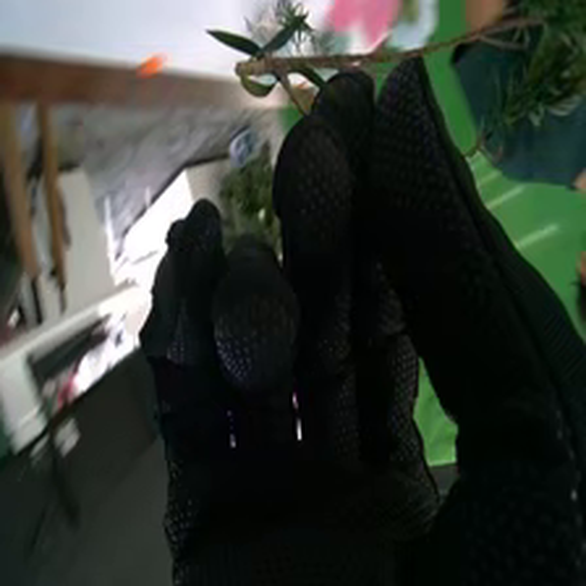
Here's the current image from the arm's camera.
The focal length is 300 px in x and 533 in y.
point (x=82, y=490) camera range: 2.1 ft.
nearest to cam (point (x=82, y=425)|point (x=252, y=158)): Point (x=82, y=425).
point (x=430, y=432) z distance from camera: 4.8 ft.
